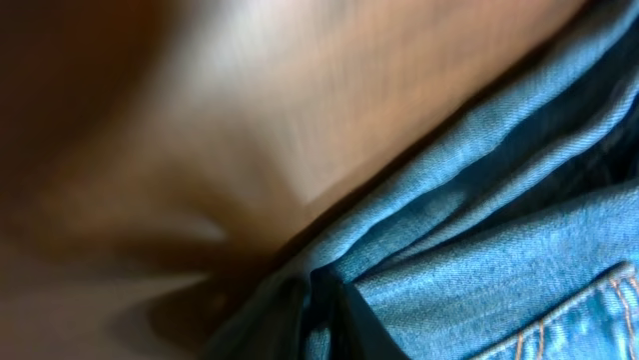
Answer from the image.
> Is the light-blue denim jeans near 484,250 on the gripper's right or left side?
It's right for the light-blue denim jeans near 484,250.
